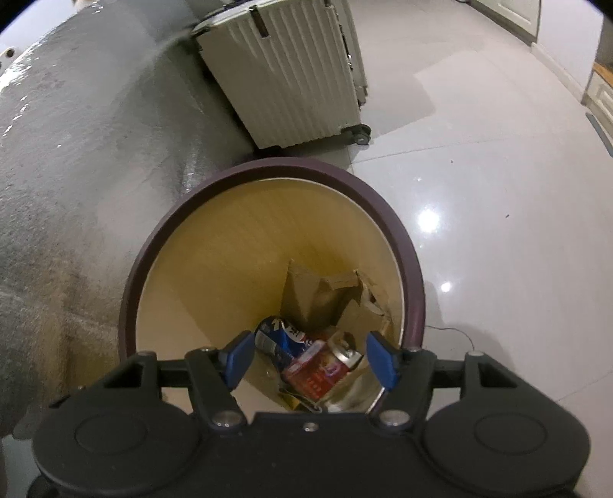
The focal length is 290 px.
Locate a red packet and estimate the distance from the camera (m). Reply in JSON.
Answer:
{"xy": [318, 374], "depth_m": 0.334}

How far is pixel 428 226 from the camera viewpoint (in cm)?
70.2

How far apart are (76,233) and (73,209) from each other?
1.10 inches

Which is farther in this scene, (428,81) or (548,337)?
(428,81)

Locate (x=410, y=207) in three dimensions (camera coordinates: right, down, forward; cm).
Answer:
(26.3, -16.0, 73.5)

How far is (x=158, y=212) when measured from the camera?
376mm

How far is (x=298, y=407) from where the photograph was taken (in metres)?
0.345

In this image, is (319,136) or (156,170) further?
(319,136)

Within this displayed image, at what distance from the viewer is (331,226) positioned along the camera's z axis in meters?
0.264

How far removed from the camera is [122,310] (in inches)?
8.48

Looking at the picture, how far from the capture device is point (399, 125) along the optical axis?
0.846 meters

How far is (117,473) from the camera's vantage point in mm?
32

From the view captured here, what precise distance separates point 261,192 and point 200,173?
0.335 metres

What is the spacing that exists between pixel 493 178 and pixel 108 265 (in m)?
0.914

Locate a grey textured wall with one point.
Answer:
(76,134)

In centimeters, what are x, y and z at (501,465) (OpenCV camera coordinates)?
(3.6, 3.8, 3.5)

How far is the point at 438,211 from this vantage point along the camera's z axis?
0.707 meters

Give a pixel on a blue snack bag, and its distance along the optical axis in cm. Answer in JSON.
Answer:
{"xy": [277, 339], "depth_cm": 37.2}

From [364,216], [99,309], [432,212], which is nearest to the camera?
[364,216]

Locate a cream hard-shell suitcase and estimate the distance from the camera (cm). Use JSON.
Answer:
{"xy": [287, 72], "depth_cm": 60.9}

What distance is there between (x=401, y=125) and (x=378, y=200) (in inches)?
32.60
